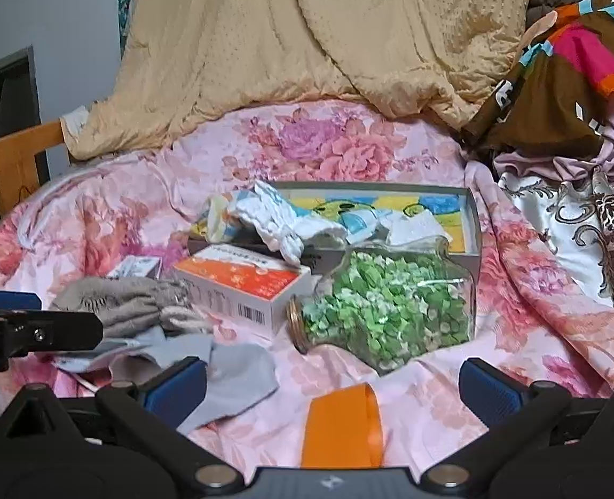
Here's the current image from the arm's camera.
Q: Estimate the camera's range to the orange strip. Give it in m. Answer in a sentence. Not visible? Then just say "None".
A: The camera sees the orange strip at a depth of 0.206 m.
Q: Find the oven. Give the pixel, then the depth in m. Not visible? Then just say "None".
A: None
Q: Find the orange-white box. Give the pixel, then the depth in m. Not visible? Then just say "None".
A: (243, 290), 0.356 m
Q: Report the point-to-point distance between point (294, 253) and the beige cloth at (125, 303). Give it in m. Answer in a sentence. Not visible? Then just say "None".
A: The distance of point (294, 253) from the beige cloth at (125, 303) is about 0.162 m.
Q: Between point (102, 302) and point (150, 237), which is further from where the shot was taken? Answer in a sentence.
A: For point (150, 237) versus point (102, 302), the deeper object is point (150, 237).
